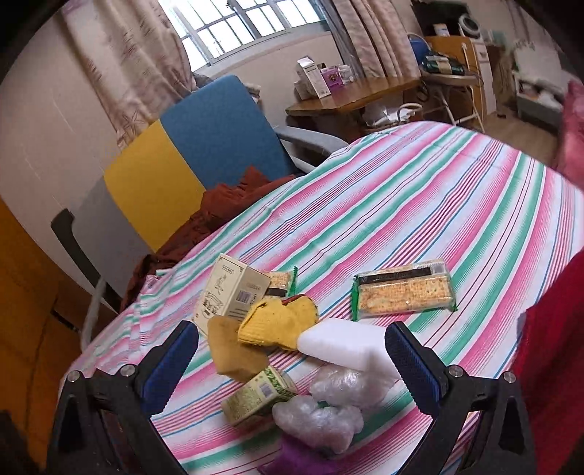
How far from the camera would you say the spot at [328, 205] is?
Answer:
0.357 meters
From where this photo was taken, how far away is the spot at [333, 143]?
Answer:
0.551 meters
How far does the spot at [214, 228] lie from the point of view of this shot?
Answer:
0.507 meters
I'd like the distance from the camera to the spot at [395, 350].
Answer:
0.095 meters
